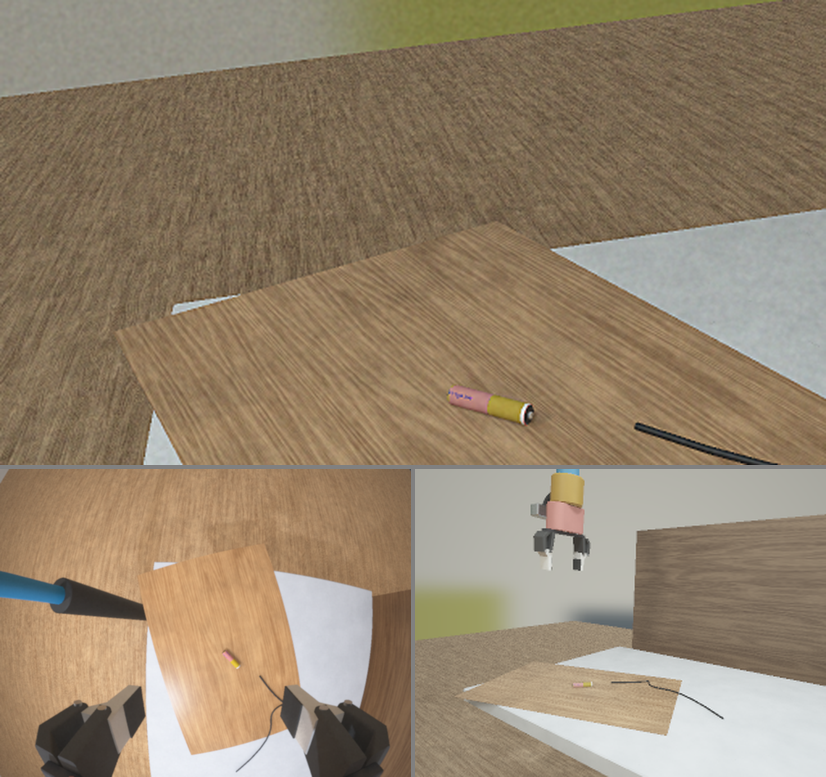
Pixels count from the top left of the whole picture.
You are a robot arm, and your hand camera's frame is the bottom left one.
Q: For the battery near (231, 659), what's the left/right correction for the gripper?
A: right: 4 cm
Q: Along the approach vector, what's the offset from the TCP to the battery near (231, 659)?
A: roughly 25 cm
